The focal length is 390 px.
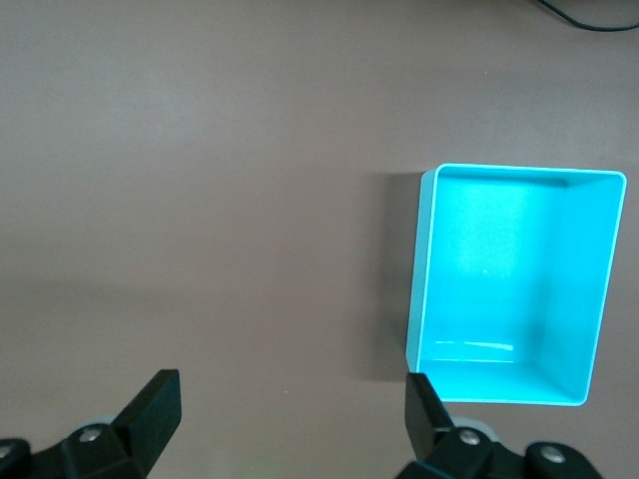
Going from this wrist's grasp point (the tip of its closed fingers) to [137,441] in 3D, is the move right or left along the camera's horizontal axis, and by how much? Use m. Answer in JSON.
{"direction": "left", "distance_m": 0.045}

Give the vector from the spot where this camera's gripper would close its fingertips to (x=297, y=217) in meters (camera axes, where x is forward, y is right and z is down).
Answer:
(0.420, -0.027, -0.096)

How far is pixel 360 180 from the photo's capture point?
57.5cm

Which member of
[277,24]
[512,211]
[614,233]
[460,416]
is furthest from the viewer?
[460,416]

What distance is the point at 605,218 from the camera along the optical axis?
1.669 ft

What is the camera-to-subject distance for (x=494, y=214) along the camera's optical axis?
584 mm

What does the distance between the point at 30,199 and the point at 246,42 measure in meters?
0.40

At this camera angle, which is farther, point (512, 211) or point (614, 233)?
point (512, 211)

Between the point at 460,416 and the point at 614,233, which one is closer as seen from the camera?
the point at 614,233

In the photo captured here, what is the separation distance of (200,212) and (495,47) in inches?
19.33

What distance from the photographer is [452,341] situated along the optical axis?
0.62 metres

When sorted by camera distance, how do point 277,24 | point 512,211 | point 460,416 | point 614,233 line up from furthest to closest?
point 460,416 > point 512,211 > point 277,24 > point 614,233

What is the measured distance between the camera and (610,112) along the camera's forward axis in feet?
1.84

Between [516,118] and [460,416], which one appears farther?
[460,416]

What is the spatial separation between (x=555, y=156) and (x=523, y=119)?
75 millimetres

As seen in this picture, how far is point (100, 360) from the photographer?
62.1 cm

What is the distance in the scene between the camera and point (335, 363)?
2.045 feet

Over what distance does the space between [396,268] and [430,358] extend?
0.16m

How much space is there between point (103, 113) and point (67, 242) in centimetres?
20.5

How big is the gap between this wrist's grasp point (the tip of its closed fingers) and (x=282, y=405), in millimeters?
520

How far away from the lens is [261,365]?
623 millimetres

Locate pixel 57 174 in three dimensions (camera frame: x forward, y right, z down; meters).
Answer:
(0.571, -0.395, -0.100)

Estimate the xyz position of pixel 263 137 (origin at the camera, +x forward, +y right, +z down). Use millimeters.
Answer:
(564, -86, -152)

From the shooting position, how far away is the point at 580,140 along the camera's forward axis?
0.57m

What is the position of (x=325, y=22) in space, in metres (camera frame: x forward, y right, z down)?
(0.539, 0.006, -0.307)

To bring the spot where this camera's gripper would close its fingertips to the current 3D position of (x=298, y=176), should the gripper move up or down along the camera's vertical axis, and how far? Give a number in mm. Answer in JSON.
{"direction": "up", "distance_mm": 156}

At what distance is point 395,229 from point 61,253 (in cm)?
51.6
